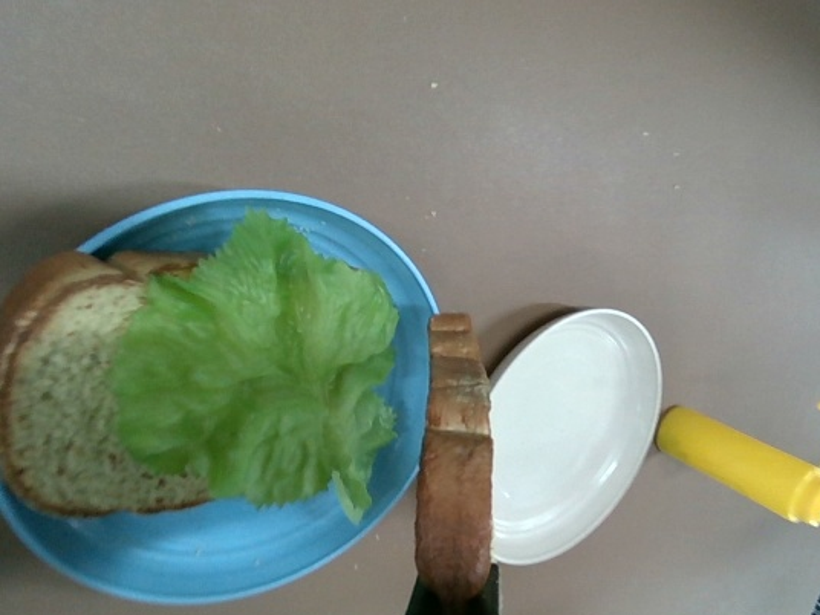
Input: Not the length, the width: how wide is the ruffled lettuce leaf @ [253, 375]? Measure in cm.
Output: 12.3 cm
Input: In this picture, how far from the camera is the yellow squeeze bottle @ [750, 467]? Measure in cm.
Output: 50.2 cm
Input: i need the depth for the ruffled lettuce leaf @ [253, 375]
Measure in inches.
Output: 9.4 in
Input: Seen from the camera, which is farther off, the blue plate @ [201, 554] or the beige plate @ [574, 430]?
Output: The beige plate
